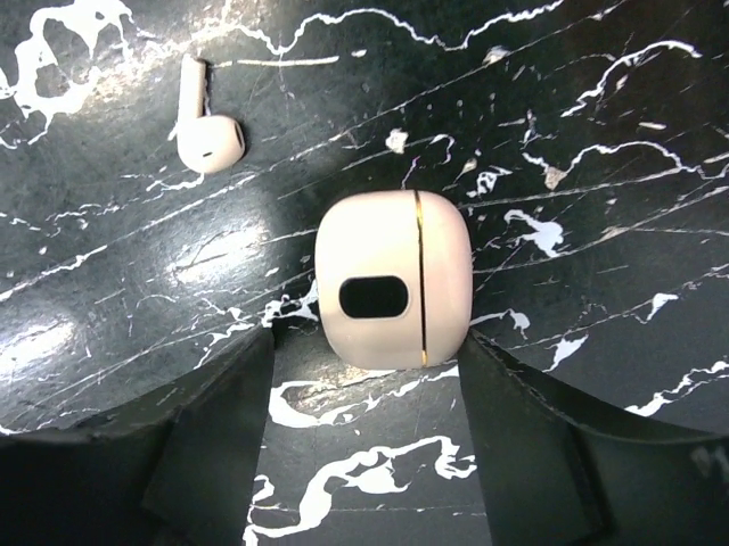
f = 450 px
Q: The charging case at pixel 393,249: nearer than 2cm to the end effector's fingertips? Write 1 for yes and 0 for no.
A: 0
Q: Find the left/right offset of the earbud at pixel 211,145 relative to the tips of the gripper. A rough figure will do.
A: 4cm left
